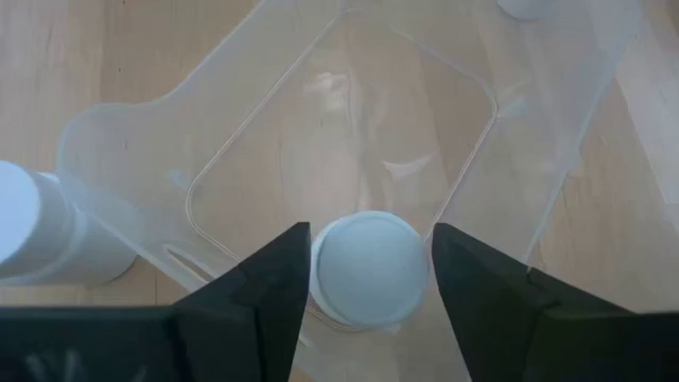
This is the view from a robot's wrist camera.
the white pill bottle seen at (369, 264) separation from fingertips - 5 mm
